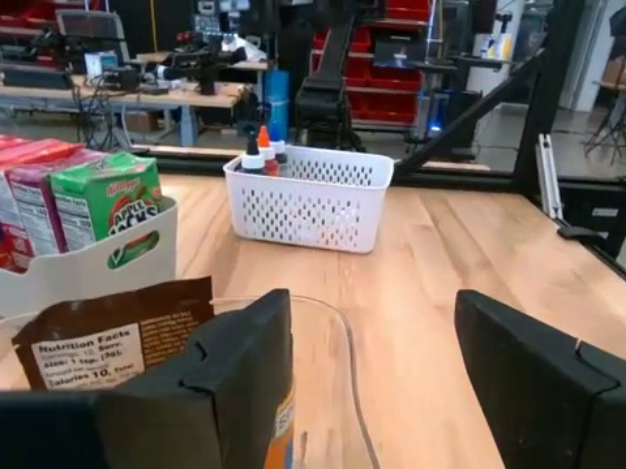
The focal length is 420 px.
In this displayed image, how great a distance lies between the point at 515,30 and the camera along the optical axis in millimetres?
3976

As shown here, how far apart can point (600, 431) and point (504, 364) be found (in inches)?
0.99

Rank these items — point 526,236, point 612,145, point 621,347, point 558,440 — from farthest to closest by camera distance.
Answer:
point 612,145, point 526,236, point 621,347, point 558,440

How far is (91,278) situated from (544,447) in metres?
0.343

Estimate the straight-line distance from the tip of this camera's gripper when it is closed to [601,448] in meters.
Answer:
0.060

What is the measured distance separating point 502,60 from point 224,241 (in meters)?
4.332

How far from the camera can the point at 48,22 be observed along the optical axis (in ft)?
14.519

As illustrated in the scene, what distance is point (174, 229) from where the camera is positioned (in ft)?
1.349

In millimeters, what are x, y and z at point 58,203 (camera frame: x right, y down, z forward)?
(-202, -24, 345)

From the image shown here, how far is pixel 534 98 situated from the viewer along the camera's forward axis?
2.226 ft

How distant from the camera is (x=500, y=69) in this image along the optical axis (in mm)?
4011

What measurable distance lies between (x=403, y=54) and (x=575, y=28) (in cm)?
433.3

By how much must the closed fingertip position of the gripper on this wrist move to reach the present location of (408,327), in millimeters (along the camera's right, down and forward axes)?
(71, 65, 272)

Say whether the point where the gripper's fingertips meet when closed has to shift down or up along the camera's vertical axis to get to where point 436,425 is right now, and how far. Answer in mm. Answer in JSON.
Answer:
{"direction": "down", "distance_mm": 111}

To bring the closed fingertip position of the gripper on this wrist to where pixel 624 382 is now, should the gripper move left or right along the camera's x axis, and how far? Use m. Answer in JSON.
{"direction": "right", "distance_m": 0.028}

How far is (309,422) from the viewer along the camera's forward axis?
11.10 inches

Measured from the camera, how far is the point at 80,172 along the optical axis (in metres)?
0.348

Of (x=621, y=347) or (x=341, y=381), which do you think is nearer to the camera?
(x=341, y=381)

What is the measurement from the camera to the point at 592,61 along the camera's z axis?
457.8 centimetres

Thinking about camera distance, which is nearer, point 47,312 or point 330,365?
point 47,312

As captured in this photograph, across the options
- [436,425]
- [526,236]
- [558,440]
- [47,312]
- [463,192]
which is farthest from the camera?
[463,192]

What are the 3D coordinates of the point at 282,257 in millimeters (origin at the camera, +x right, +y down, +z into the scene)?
(-35, 27, 493)

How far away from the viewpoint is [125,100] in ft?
6.694

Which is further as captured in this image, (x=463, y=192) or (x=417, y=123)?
(x=417, y=123)

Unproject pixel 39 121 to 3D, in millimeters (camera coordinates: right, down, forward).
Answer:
(-2498, -1034, 3999)

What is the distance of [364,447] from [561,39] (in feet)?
2.195

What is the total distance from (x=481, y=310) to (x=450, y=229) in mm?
521
